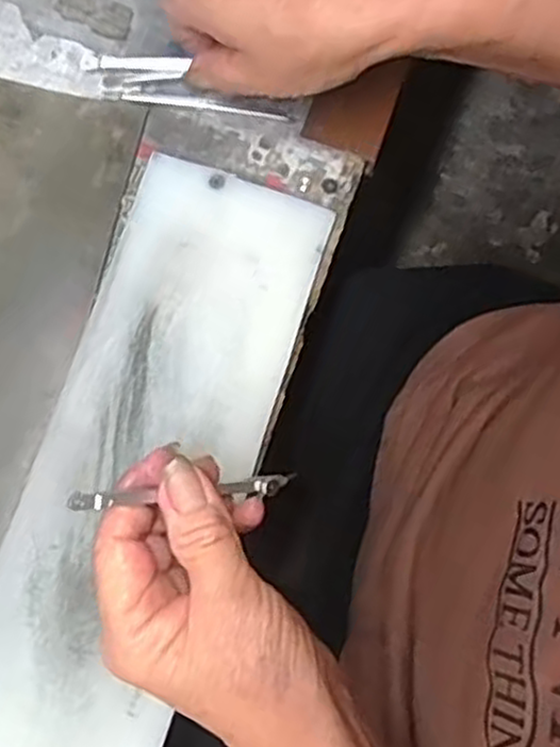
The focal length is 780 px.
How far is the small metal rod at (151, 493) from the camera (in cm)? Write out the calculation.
Endpoints: (66, 503), (287, 484)
Real size ≈ 8.0 cm
Size in the image = √((287 − 66)² + (503 − 484)²) = 222 px
Depth = focal length × real size ÷ size in the image = 780 × 8.0 ÷ 222 = 28.1 cm
